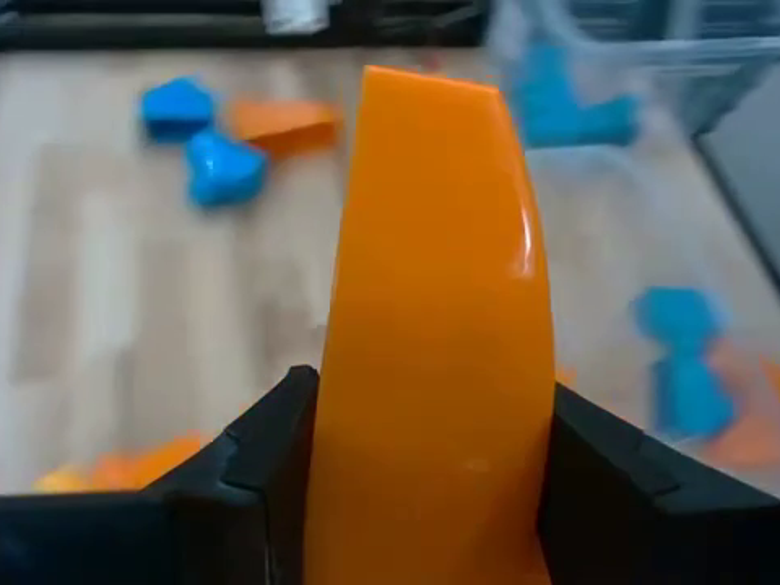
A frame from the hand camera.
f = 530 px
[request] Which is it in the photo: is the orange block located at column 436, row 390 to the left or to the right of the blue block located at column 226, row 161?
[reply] right
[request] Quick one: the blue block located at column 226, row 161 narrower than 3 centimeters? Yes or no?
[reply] no
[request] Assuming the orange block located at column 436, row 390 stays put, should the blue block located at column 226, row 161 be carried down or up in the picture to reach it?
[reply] down
